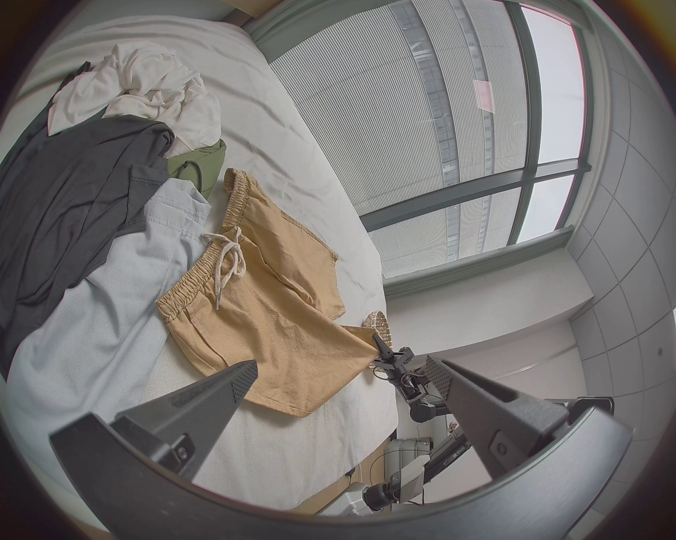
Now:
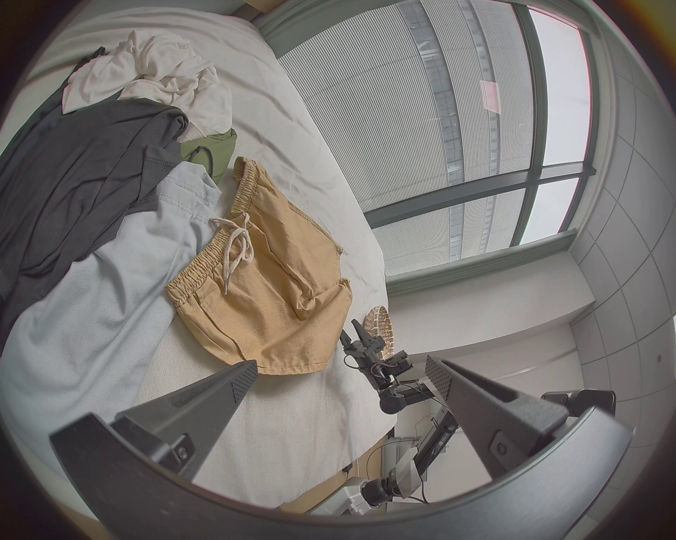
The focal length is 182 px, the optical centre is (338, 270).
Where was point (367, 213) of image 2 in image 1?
[362, 216]
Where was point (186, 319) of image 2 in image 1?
[175, 336]
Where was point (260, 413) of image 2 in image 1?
[258, 426]
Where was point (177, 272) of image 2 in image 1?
[168, 289]
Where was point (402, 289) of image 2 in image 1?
[400, 291]
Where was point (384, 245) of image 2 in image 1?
[381, 248]
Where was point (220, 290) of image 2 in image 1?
[211, 305]
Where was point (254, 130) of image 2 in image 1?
[244, 139]
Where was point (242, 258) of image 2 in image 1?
[234, 273]
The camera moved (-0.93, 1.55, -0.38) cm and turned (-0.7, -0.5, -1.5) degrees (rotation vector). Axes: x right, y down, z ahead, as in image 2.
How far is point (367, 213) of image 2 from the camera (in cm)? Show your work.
In image 1: (362, 216)
Lens distortion: small
With the camera's turn undone = (362, 216) rotated by (0.7, 0.5, 1.5) degrees = (365, 214)
Parallax in x = 365 − 367 = -2 px, too small to triangulate
Depth by eye ≈ 161.0 cm
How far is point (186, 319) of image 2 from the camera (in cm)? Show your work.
In image 1: (175, 336)
Lens distortion: too large to triangulate
Depth by eye ≈ 16.7 cm
